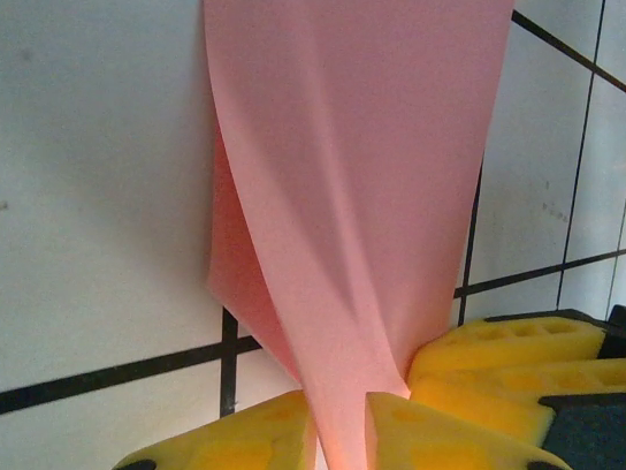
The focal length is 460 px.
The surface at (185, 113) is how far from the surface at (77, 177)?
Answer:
Around 0.023 m.
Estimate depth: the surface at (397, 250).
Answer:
I'd estimate 0.133 m.
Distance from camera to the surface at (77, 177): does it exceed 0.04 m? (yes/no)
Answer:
Yes.
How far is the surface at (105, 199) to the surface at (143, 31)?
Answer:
Looks like 0.030 m.
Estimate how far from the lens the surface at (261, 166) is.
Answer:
I'd say 0.098 m.
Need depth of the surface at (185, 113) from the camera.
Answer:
It's 0.087 m away.
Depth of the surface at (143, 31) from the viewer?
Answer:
It's 0.080 m away.
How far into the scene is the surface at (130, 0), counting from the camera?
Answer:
0.078 m or so.
